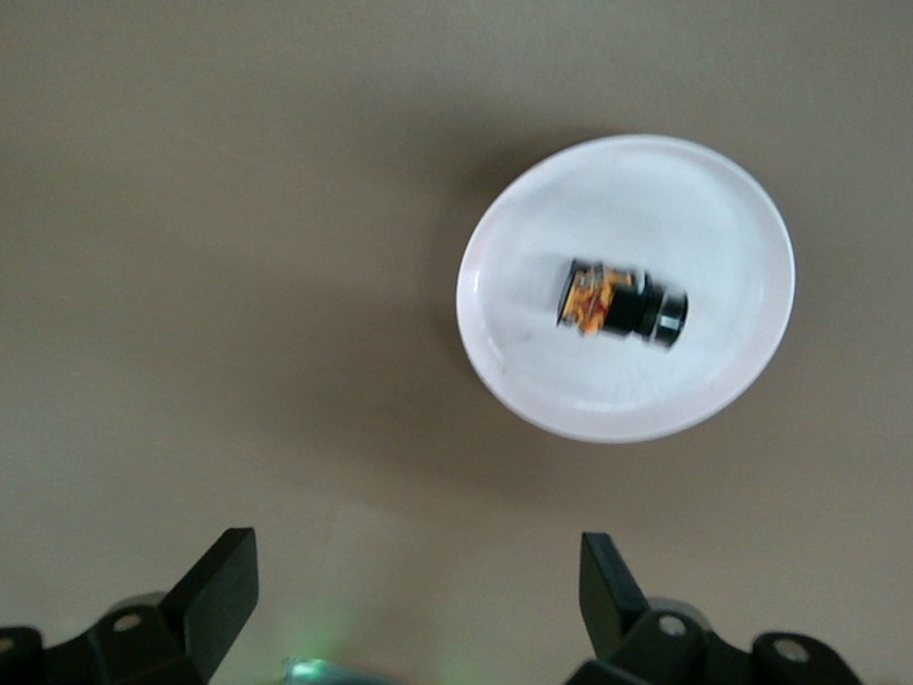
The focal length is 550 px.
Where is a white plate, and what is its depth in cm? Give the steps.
Location: (661, 206)
Opposite edges: (457, 288), (793, 288)
Size in pixels = 793 - 457 = 336 px
Actual size ≈ 18.5 cm
Depth = focal length · actual size / size in pixels = 550 · 18.5 / 336 = 30.3 cm
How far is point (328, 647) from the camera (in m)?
0.530
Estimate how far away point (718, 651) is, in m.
0.103
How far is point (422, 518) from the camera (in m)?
0.434
